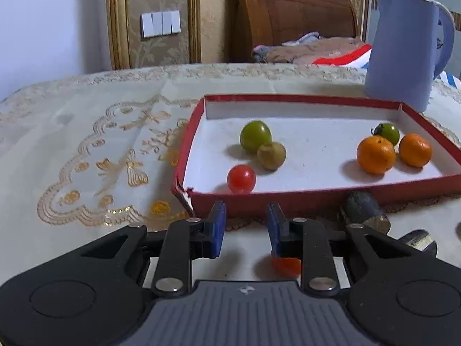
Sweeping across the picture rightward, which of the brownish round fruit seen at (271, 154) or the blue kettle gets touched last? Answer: the blue kettle
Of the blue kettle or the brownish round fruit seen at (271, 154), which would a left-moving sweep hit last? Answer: the brownish round fruit
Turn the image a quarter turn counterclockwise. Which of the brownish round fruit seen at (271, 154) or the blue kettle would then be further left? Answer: the blue kettle
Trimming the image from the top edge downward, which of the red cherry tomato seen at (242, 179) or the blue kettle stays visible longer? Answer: the red cherry tomato
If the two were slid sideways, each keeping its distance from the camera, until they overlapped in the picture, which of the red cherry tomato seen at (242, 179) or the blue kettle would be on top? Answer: the red cherry tomato
